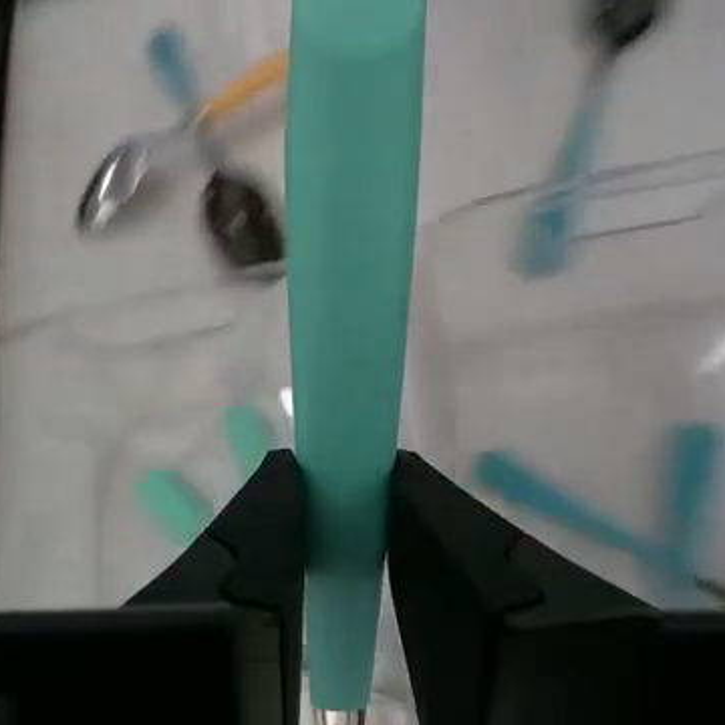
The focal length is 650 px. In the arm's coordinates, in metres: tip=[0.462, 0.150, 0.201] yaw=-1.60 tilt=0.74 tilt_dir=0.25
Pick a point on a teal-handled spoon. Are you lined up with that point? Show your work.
Teal-handled spoon: at (351, 303)
Going straight down, the gripper lands at: (344, 482)
Gap right in the image ≈ 0.008 m
Gap up in the image ≈ 0.014 m
Image right, in the arm's axes = (cos(yaw), sin(yaw)) = (cos(-1.60), sin(-1.60)) = (-0.029, -1.000)
Image up, in the arm's axes = (-sin(yaw), cos(yaw)) = (1.000, -0.029)
Move = gap right × image right + gap up × image up = 0.008 × (-0.029, -1.000) + 0.014 × (1.000, -0.029) = (0.014, -0.008) m
Target = tip + move = (0.462, 0.150) + (0.014, -0.008) = (0.476, 0.142) m
Length of the move = √(0.014² + (-0.008)²) = 0.016 m
Lined up (within 0.02 m)? 0.016 < 0.02, so yes
